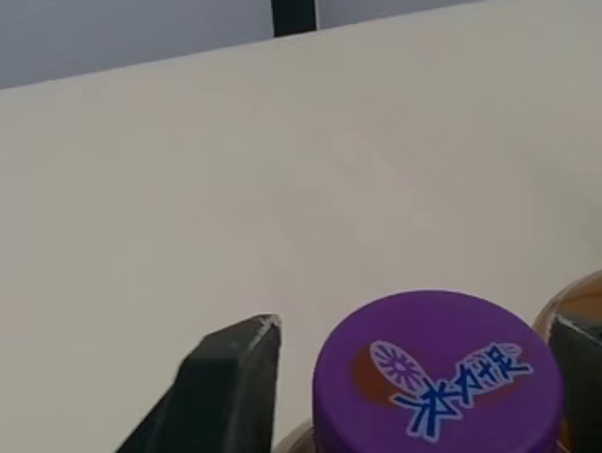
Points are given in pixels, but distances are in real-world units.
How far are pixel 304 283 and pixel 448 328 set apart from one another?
0.798ft

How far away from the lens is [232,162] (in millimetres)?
416

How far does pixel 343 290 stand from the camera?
1.036 ft

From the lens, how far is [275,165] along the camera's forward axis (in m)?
0.41

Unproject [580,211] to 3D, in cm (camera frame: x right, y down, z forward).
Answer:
(15.0, -0.8, 35.4)

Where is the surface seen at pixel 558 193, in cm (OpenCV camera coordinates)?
(14.4, -1.9, 36.9)

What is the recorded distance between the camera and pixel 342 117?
17.69 inches

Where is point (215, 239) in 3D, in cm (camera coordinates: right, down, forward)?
(-4.4, 0.7, 35.7)

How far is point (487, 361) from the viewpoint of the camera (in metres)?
0.07

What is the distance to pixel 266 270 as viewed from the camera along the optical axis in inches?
13.14

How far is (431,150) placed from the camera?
412 mm

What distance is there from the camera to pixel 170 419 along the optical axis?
0.07 metres

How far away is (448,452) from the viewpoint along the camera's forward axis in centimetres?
6.6

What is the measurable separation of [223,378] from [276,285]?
249 mm
